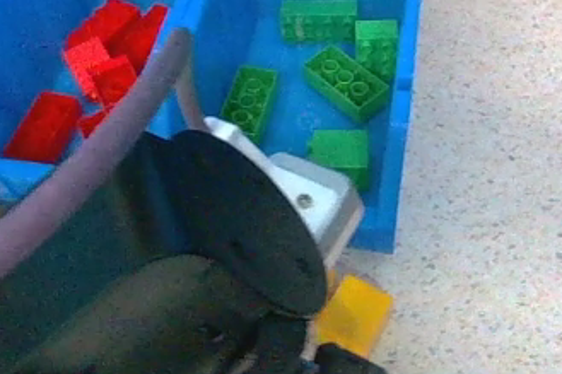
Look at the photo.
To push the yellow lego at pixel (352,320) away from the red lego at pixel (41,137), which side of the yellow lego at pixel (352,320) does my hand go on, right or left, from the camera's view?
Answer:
left
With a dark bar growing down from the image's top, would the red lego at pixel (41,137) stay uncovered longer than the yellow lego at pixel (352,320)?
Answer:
no
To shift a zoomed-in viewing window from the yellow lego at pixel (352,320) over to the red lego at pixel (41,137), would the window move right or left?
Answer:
left
